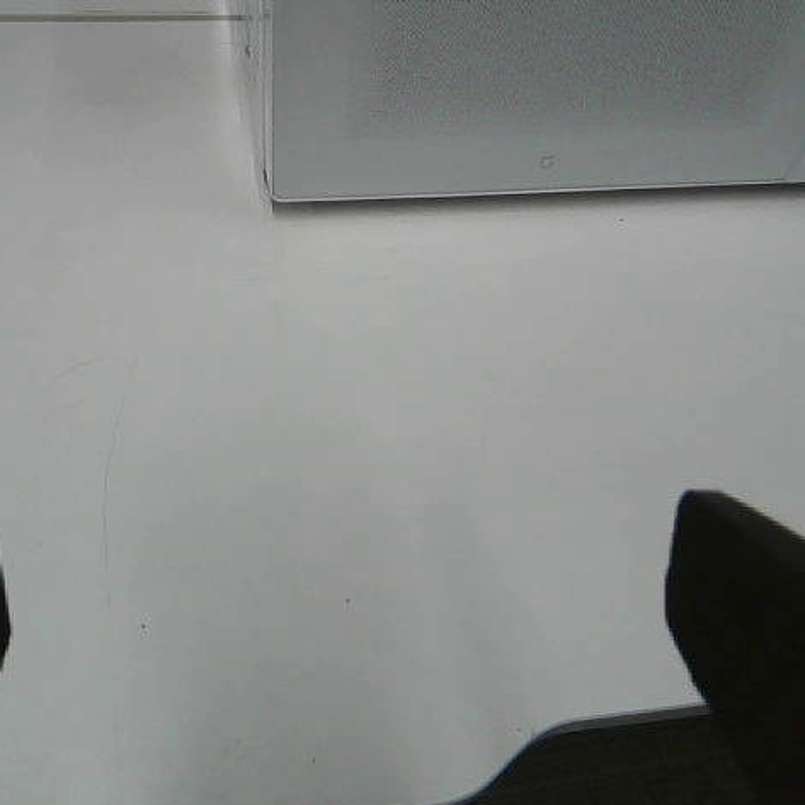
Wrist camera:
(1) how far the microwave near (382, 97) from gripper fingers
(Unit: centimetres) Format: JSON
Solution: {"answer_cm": 40.0}
